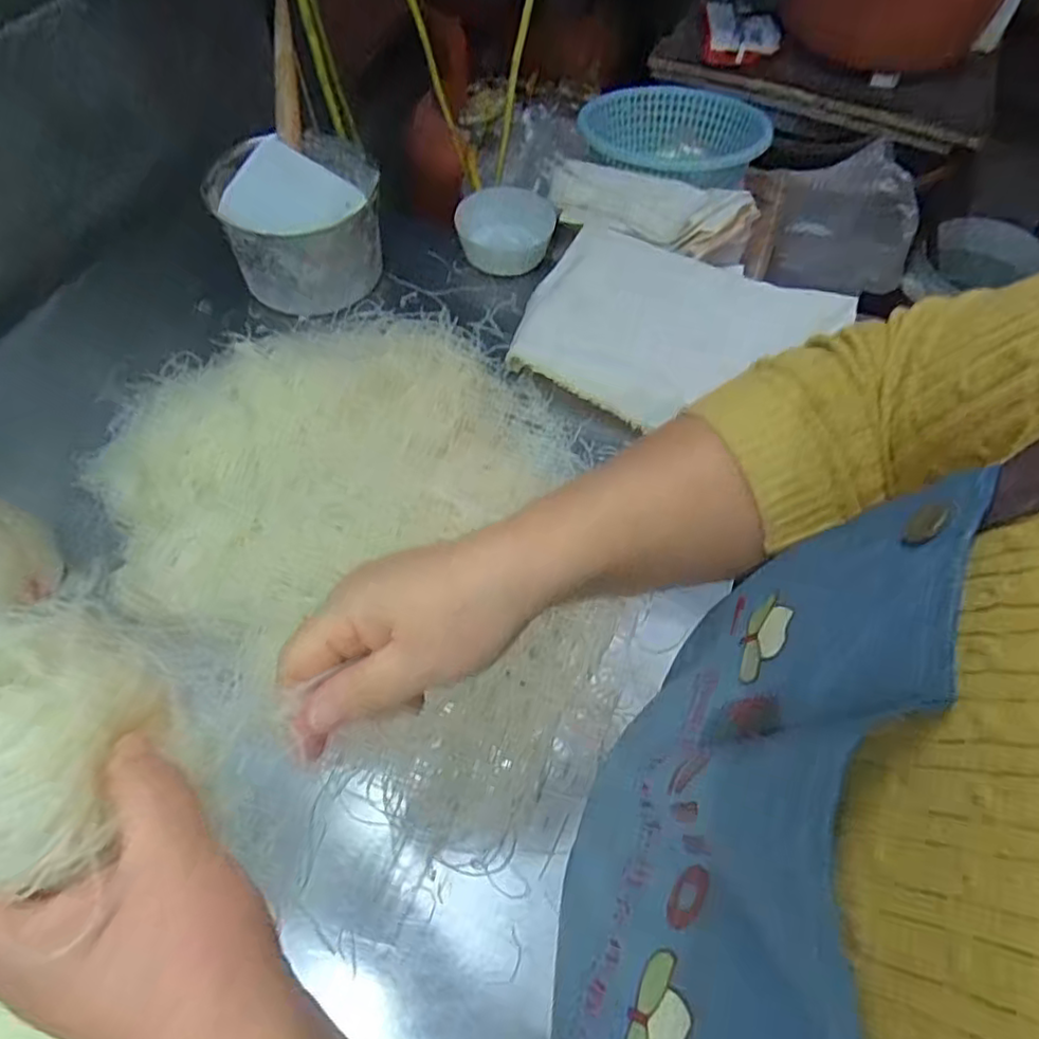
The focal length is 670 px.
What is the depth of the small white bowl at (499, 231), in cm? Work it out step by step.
Endpoints: (454, 223), (556, 223)
Actual size ≈ 12.4 cm
Apparent size = 556 − 454 = 102 px
Distance = focal length × actual size / apparent size = 670 × 12.4 / 102 = 81.5 cm
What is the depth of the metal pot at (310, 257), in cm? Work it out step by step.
Endpoints: (308, 132), (307, 318)
Actual size ≈ 20.6 cm
Apparent size = √((308 − 307)² + (318 − 132)²) = 186 px
Distance = focal length × actual size / apparent size = 670 × 20.6 / 186 = 74.2 cm
